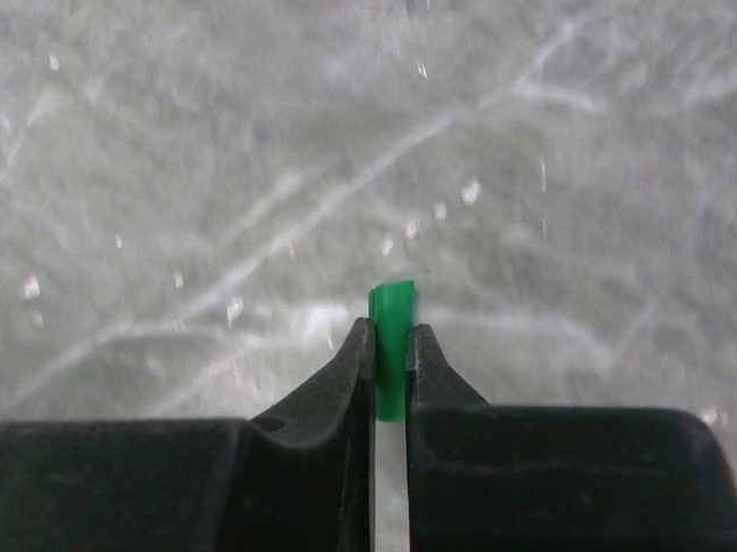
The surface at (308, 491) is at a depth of 5cm.
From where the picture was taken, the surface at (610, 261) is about 15cm away.
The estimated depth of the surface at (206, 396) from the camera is 17cm.
